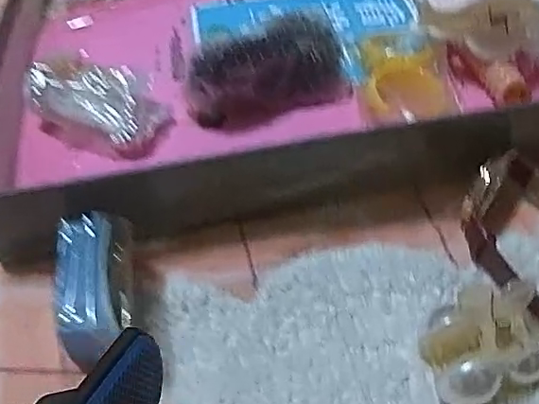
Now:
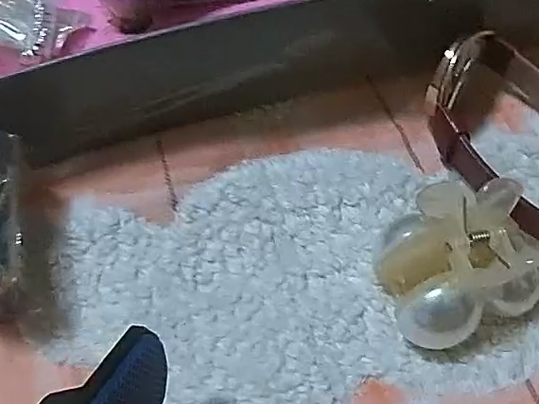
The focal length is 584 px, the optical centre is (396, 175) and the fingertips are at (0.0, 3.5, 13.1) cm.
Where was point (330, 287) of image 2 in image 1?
[382, 356]
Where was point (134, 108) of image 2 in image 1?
[223, 201]
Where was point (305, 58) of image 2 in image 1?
[366, 170]
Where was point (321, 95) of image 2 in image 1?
[375, 197]
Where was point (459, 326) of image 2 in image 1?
[483, 391]
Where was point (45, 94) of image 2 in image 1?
[149, 185]
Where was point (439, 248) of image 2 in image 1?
[471, 332]
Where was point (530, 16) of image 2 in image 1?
out of view
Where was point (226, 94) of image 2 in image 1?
[300, 194]
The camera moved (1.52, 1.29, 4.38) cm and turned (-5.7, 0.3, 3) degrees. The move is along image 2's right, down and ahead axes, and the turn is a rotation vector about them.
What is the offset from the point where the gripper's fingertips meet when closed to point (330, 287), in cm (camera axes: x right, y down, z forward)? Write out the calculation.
In image 1: (382, 356)
Lens distortion: small
With the camera's turn undone = (382, 356) rotated by (5.7, -0.3, -3) degrees = (387, 295)
Disparity in x = 387 - 330 = 57 px
Pixels from centre = 387 - 396 = -9 px
Depth = (focal length * move right - pixels from centre * move ahead) / disparity = (584 * 1.52 - (-9) * 4.38) / 57 = (887.68 - (-39.42)) / 57 = 927.1 / 57 = 16.3 cm
Right of the camera = (x - centre x) * depth / focal length = (330 - 396) * 16.3 / 584 = -1.8 cm
Down from the camera = (y - centre y) * depth / focal length = (287 - 175) * 16.3 / 584 = 3.1 cm
Offset = (right, down, depth) - fingertips = (-1.8, 3.1, 16.3) - (0.0, 3.5, 13.1) = (-1.8, -0.4, 3.2) cm
Is that point where the fingertips would close? no
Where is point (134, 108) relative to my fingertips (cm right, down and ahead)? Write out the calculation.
In image 1: (223, 201)
Lens distortion: too large to triangulate
Depth ~ 16.2 cm
Right of the camera ~ -7.9 cm
Down from the camera ~ -2.0 cm
Offset = (right, down, depth) - fingertips = (-7.9, -2.0, 16.2) - (0.0, 3.5, 13.1) = (-7.9, -5.5, 3.1) cm
Is that point where the fingertips would close? no
